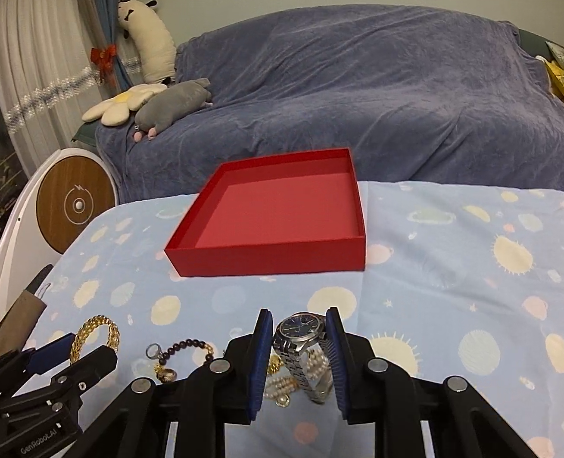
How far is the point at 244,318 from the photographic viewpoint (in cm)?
26.7

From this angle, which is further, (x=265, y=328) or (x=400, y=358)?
(x=400, y=358)

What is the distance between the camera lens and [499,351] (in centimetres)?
16.5

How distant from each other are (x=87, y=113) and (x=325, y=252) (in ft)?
4.75

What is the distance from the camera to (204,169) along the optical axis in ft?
3.28

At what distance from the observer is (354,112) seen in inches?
31.07

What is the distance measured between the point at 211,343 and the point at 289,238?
0.559 ft

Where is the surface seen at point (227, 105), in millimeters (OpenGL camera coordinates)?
(-269, 597, -1170)

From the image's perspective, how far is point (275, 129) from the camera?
2.848ft

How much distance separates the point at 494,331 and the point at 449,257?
0.10 metres

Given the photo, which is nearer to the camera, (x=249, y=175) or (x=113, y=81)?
(x=249, y=175)

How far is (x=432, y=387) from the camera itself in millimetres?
60

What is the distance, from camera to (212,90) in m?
1.33

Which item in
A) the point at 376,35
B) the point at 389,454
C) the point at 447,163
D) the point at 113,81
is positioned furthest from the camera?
the point at 113,81

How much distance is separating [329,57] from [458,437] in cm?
129.9

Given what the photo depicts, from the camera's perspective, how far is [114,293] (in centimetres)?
33.8

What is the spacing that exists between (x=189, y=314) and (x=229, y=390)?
0.799 feet

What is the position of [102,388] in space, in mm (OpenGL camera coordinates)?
(-213, -178, -213)

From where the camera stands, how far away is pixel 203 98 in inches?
48.82

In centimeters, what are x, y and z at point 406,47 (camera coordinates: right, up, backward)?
(54.9, 85.1, -91.2)

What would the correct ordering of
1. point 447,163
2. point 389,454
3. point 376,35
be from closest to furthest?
point 389,454, point 447,163, point 376,35

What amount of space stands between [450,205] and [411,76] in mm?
927
